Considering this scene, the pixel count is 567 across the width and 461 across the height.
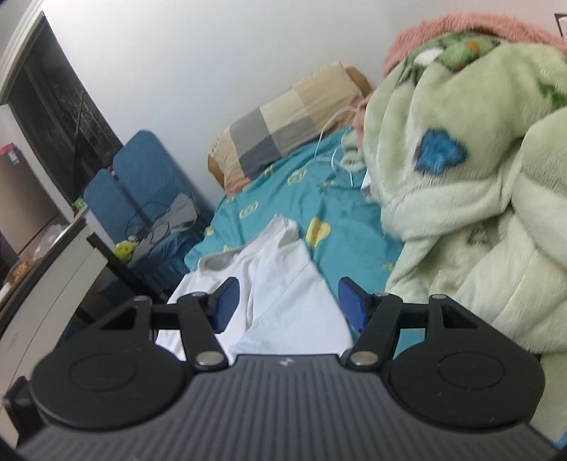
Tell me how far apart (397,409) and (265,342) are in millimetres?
356

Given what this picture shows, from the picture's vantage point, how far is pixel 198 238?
1232mm

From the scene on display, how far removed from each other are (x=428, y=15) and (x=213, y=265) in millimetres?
1052

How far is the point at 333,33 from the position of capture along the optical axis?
1.01 metres

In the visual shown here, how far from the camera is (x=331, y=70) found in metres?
1.00

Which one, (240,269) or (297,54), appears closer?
(240,269)

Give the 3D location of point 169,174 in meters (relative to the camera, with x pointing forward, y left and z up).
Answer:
(1.374, 0.675, 0.264)

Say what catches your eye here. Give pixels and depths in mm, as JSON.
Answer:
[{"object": "pink blanket", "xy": [444, 25], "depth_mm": 276}, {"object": "shirt", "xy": [279, 294], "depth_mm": 427}]

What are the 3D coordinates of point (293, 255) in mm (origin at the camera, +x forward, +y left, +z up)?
(473, -8, -62)

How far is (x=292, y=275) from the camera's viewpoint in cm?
44.3

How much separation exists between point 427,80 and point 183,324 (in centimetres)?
29.1

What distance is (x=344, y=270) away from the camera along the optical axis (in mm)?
435

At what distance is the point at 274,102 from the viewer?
1.05 metres

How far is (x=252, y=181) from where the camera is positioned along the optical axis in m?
1.01

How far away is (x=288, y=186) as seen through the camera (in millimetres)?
829

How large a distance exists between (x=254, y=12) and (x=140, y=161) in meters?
1.02

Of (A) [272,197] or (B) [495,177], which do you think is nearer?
(B) [495,177]

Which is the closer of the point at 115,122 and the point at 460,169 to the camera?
the point at 460,169
